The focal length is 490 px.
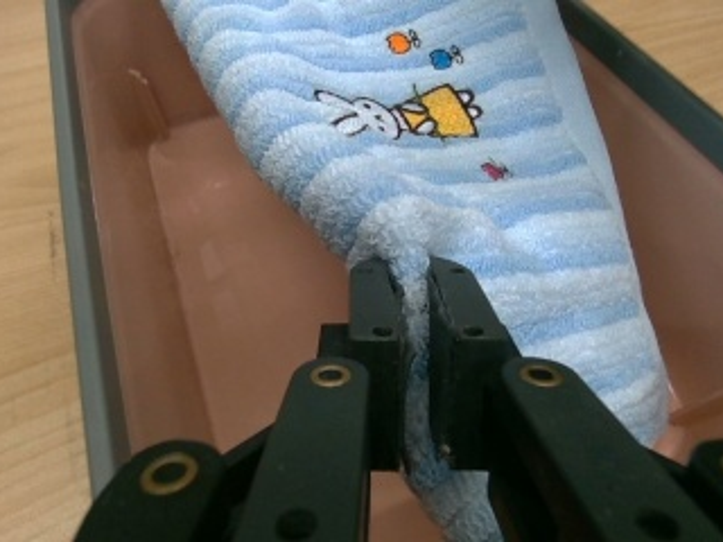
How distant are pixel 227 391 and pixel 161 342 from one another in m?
0.04

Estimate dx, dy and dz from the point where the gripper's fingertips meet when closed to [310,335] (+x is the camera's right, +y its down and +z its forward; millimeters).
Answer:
(-30, 20, 90)

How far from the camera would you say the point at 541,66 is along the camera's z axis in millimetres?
165

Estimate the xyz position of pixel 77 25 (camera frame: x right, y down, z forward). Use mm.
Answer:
(-112, -97, 190)

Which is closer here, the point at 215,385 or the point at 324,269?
the point at 215,385

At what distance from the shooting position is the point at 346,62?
15.6 cm

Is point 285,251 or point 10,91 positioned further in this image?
point 10,91

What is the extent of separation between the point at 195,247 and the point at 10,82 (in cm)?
18.1

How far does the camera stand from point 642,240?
19.0cm

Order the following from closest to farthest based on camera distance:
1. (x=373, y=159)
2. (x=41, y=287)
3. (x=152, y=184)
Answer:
(x=373, y=159)
(x=41, y=287)
(x=152, y=184)

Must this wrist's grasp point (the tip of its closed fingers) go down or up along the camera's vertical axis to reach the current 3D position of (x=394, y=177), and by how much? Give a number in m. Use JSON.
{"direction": "up", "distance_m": 0.029}

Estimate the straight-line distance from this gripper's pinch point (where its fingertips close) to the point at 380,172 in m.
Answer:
0.03

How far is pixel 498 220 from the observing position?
5.05 inches

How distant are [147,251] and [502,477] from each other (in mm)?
150

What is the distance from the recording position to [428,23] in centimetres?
17.1

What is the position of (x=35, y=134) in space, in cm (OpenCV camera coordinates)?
(-18.0, -7.5, 26.4)

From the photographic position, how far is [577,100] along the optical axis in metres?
0.16

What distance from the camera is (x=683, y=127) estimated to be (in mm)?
163

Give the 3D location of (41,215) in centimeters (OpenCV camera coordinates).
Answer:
(-15.5, -2.7, 23.4)

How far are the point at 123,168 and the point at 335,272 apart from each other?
0.10 m

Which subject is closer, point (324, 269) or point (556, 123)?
point (556, 123)

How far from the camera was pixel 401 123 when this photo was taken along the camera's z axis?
147 mm

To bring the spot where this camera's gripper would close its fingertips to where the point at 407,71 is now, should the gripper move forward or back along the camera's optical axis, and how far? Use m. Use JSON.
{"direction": "forward", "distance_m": 0.049}

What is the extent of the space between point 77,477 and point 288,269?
11.1 centimetres

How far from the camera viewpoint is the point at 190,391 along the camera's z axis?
6.69 inches

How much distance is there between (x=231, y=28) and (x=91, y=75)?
8.2 cm

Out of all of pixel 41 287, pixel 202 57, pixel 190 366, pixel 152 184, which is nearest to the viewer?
pixel 202 57
